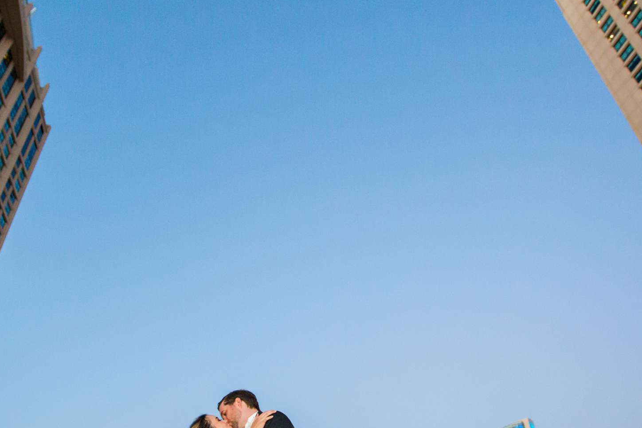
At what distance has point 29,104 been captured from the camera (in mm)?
67405

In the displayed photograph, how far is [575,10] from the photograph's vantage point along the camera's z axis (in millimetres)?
66717

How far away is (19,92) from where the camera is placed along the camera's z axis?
207 feet

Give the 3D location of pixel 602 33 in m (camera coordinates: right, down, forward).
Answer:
(30.26, -19.58, 61.71)

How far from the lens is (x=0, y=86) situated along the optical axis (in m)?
58.4

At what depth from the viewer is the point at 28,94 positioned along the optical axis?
66.5 metres

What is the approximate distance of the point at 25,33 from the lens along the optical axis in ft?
196

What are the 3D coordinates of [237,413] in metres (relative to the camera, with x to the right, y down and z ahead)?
(-0.72, 1.69, 4.15)

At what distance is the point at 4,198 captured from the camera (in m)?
63.4

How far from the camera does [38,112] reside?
233 feet

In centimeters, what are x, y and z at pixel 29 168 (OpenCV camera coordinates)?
(-4371, -673, 7118)

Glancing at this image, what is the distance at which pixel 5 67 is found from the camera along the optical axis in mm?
60024
